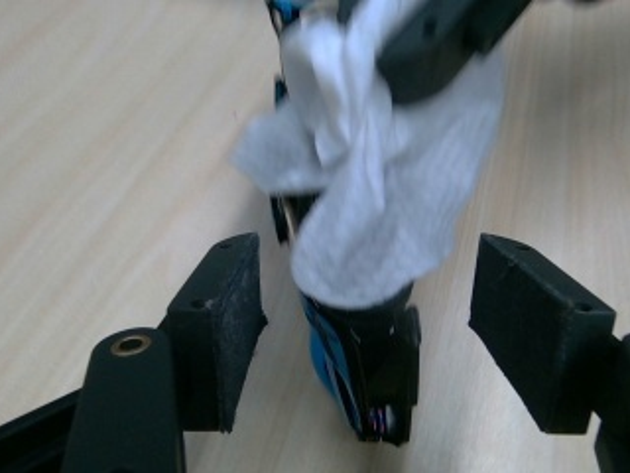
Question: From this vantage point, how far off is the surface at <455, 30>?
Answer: Roughly 3.1 in from the viewpoint.

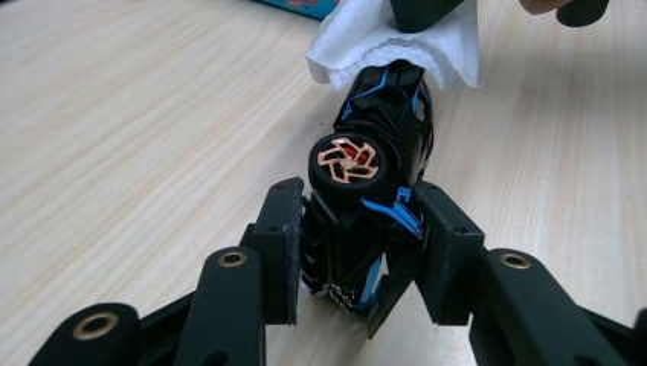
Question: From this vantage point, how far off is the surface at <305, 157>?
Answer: Roughly 7.2 in from the viewpoint.

